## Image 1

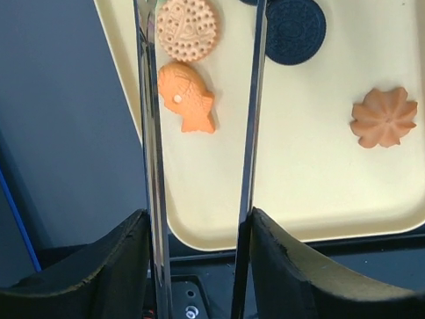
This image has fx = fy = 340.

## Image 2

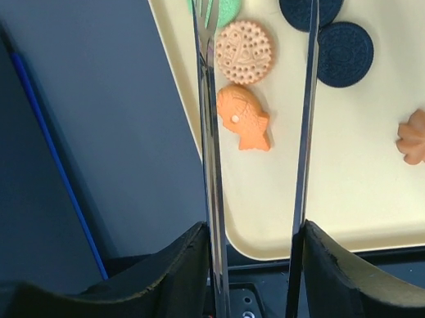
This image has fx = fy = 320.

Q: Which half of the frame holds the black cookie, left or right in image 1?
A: Right
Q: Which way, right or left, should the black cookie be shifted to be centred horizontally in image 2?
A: Left
